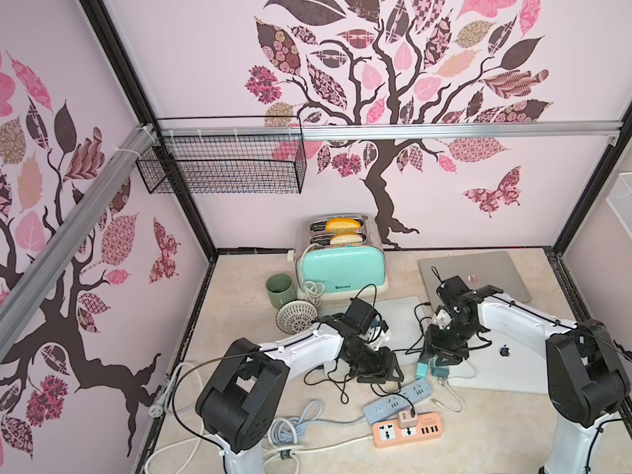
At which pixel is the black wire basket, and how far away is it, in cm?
(264, 152), 95.2 cm
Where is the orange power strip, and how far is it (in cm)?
(428, 426), 83.7 cm
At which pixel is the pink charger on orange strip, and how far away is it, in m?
(405, 420), 0.806 m
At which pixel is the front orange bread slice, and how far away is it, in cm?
(340, 239), 99.8 cm
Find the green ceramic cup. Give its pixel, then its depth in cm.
(280, 290), 107.4 cm
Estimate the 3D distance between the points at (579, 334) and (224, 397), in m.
0.519
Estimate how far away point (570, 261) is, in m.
1.235
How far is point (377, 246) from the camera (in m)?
1.007
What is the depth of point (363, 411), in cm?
86.9
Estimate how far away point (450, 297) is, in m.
0.809
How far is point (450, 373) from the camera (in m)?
0.935
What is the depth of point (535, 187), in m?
1.110
